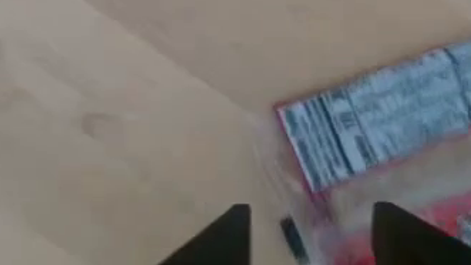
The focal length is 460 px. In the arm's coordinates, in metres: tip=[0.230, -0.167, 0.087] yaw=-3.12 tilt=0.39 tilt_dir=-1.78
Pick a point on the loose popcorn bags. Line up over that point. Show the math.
Loose popcorn bags: pixel (456, 154)
Going straight down, the gripper lands at: (268, 188)
Gap right in the picture ≈ 0.084 m
Gap up in the picture ≈ 0.015 m
Picture right, in the arm's axes = (cos(yaw), sin(yaw)) = (cos(-3.12), sin(-3.12)) = (-1.000, -0.022)
Picture up, in the arm's axes = (-sin(yaw), cos(yaw)) = (0.022, -1.000)
Move = gap right × picture right + gap up × picture up = 0.084 × (-1.000, -0.022) + 0.015 × (0.022, -1.000) = (-0.084, -0.017) m
New position = tip + move = (0.230, -0.167) + (-0.084, -0.017) = (0.146, -0.184) m
Distance to move = √((-0.084)² + (-0.017)²) = 0.086 m
Lined up before moving (within 0.02 m)? 0.086 ≥ 0.02, so no
